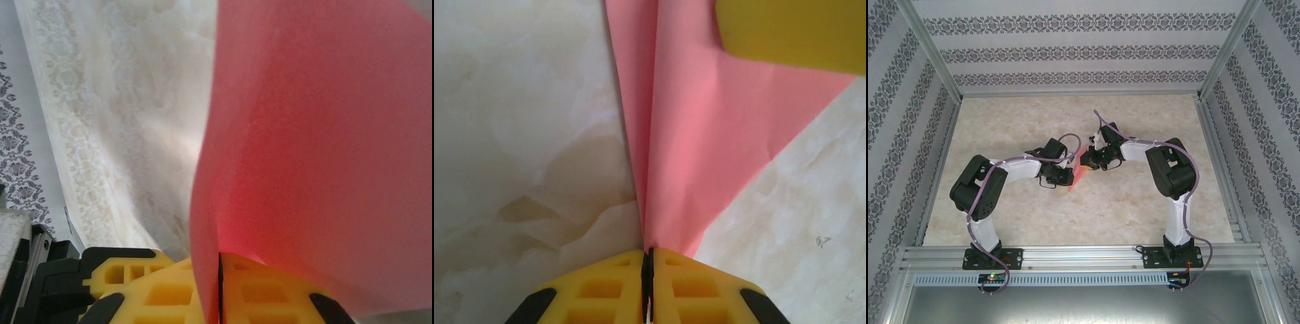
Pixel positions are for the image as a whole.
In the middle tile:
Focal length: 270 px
Estimate the straight-line distance from the gripper tips to the folded paper at <704, 135>. Roughly is fine. Close to 5 cm.
